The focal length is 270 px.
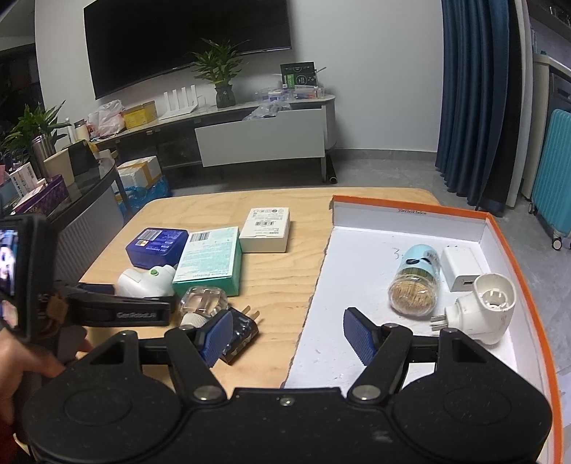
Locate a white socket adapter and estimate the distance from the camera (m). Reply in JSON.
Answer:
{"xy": [482, 309], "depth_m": 0.176}

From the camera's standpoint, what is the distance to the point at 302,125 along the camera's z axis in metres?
1.163

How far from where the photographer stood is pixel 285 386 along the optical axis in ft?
0.660

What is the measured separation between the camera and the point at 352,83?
1.426 meters

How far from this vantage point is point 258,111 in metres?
1.199

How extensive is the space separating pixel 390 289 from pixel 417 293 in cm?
2.8

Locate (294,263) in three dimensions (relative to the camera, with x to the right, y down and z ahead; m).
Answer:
(0.011, 0.039, 0.337)

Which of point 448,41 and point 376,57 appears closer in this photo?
point 448,41

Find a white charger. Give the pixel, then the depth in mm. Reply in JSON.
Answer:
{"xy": [462, 269], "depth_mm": 252}

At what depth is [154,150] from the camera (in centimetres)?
137.3

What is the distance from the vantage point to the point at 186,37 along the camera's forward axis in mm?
1227

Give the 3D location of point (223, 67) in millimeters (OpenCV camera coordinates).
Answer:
(-324, -876, 1224)

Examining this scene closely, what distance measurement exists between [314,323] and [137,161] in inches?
57.76

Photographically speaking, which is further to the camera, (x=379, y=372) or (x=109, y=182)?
(x=109, y=182)

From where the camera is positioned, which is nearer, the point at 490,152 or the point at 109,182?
the point at 109,182

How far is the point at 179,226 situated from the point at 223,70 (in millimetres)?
1165

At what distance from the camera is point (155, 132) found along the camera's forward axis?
1.346 meters

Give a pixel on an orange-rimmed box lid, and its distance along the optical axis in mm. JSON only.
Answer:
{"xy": [358, 273], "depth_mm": 307}

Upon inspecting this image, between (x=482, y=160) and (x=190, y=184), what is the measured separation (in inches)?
63.77

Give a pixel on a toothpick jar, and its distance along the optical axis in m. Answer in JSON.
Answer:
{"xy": [416, 281], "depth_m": 0.228}

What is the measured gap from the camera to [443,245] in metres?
0.329
